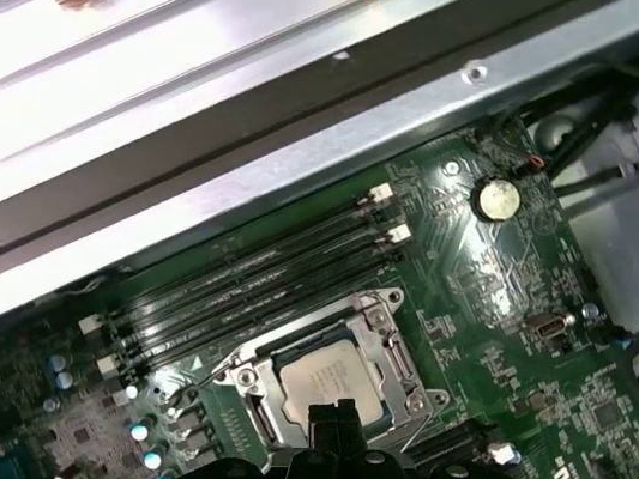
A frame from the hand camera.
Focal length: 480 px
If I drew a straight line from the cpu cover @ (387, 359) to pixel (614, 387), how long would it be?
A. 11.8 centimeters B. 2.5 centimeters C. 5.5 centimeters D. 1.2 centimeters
A
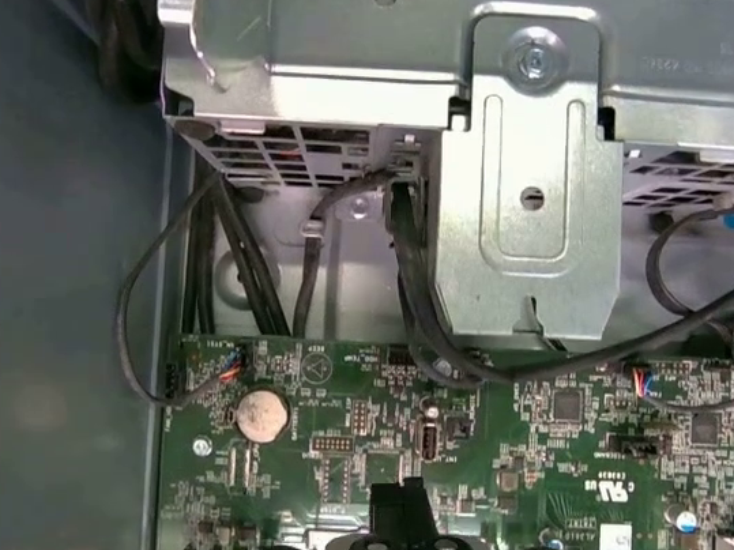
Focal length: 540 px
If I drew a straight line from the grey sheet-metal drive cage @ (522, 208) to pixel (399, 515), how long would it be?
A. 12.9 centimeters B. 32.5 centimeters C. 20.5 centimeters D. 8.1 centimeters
D
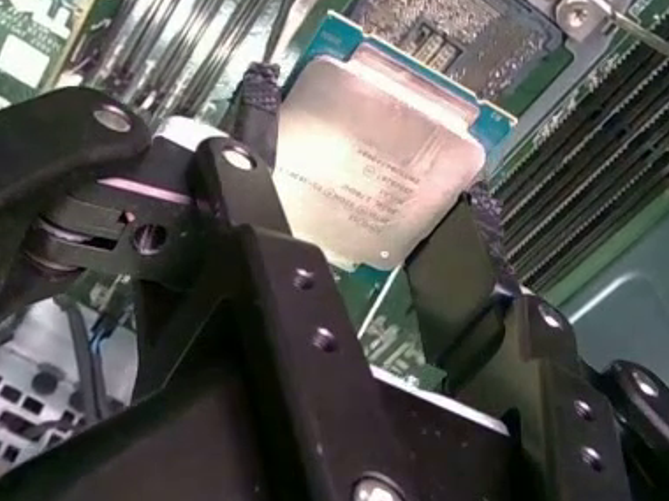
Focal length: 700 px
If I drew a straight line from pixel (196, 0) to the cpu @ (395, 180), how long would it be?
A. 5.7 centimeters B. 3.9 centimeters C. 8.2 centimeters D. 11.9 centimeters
C
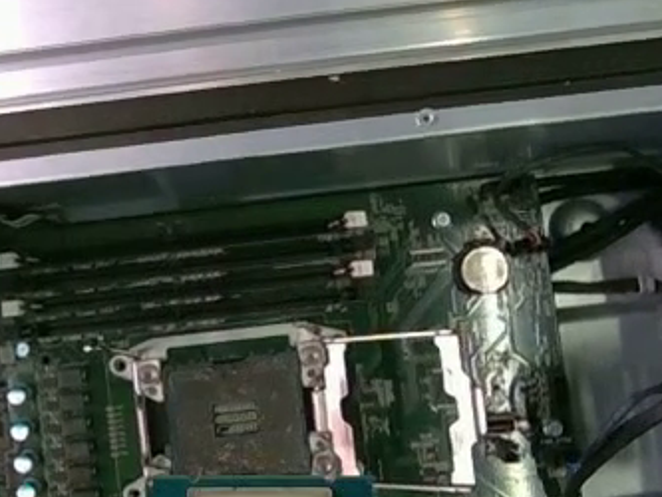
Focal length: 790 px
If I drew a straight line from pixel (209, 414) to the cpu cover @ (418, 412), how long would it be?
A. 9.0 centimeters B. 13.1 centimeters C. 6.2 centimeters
A
